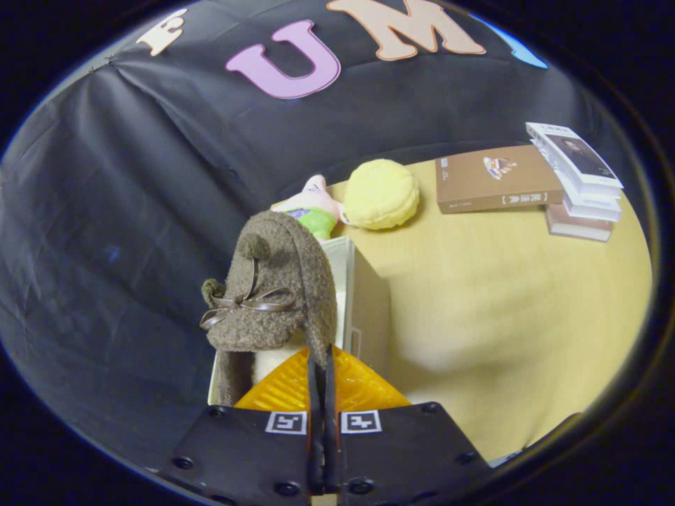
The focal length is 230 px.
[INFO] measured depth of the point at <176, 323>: 60.7 cm
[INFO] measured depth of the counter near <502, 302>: 29.3 cm
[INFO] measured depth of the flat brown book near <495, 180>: 35.2 cm
